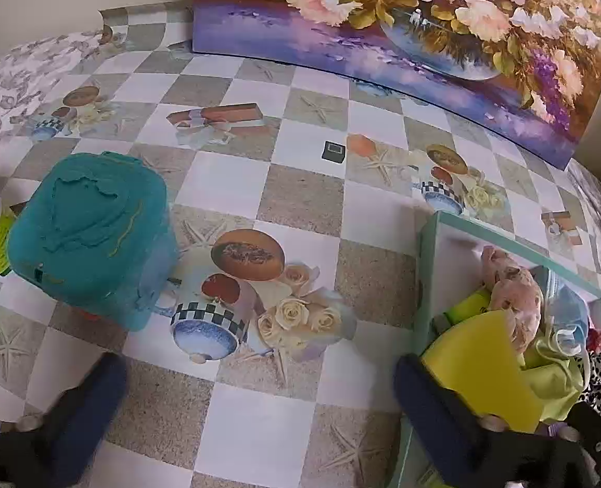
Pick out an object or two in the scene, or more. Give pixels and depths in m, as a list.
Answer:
- sponge (483, 376): 0.147 m
- teal container (98, 235): 0.125 m
- tray (429, 272): 0.213 m

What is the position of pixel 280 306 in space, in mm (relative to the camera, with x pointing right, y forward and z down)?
(-13, 213, 42)

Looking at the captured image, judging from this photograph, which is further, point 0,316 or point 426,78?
point 426,78

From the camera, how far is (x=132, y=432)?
154 millimetres

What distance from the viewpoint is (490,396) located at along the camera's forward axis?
0.143 metres

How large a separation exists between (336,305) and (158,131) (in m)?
0.228

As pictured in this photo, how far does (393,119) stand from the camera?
333 millimetres

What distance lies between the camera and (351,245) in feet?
0.805

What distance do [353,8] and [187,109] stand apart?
0.229m

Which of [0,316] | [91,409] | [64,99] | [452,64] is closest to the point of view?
[91,409]

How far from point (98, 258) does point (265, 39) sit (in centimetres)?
34.1

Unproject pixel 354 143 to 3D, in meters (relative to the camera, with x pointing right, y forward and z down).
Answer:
(0.054, 0.301, -0.099)

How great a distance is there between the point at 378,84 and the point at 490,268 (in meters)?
0.267

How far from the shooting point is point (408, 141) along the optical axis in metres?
0.319

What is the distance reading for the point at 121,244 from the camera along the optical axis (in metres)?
0.127

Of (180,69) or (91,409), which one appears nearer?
(91,409)

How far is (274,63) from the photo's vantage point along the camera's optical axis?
13.97 inches

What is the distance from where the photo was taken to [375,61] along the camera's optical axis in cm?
34.2
